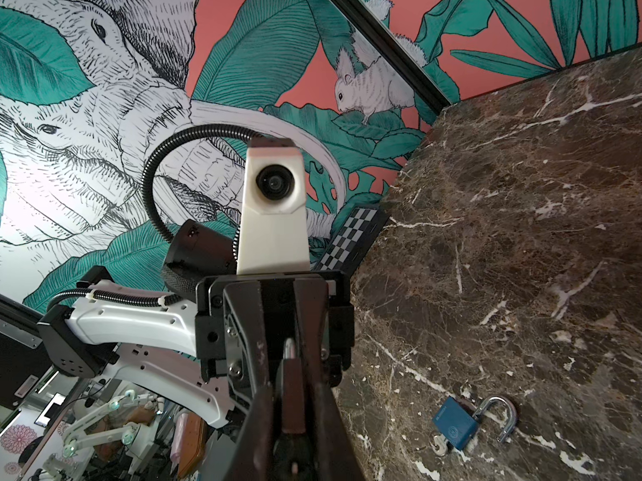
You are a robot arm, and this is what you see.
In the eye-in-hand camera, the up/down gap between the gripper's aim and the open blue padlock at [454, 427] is 215 mm down.
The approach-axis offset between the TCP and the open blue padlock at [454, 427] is 120 mm.
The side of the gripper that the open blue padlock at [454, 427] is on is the right.
